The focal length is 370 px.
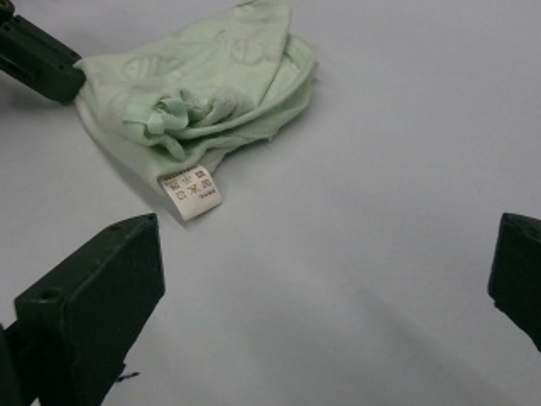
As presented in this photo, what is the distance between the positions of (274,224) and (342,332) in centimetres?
5.3

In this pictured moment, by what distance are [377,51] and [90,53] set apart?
19.5 centimetres

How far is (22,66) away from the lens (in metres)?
0.19

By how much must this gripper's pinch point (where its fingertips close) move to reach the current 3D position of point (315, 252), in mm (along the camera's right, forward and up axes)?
(2, 34, -13)

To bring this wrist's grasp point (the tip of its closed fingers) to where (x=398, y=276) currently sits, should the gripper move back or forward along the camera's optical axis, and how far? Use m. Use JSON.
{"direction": "forward", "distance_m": 0.026}

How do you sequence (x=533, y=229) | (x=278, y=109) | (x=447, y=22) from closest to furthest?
(x=533, y=229) < (x=278, y=109) < (x=447, y=22)

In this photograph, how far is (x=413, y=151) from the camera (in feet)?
0.60

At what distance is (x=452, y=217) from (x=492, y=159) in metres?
0.05

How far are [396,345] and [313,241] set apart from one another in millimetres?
50

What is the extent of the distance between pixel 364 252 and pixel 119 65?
0.16 meters

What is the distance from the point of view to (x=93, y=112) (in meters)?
0.19

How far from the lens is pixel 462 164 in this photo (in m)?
0.17

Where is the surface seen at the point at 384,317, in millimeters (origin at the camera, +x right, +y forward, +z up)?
(40, 127, -40)

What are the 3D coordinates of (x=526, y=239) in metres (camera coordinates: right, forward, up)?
(0.055, 0.075, -0.008)

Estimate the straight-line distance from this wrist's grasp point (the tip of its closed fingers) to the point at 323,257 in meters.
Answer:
0.04

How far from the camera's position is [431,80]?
0.22m

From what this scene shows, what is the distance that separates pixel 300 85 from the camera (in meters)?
0.19

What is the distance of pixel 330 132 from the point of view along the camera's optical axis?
0.635 ft

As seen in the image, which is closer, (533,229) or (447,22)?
(533,229)

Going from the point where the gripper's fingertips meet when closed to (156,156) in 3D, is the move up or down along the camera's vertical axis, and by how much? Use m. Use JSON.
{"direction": "up", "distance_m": 0.027}

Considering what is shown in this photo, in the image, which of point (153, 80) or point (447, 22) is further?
point (447, 22)

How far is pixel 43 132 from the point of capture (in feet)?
0.66

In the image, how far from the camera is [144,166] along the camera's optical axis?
6.50 inches

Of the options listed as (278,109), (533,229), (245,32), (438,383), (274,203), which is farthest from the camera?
(245,32)

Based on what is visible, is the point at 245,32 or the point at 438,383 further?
the point at 245,32

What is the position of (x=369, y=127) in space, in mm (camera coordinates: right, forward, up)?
(53, 195, 41)

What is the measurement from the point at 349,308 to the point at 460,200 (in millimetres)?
76
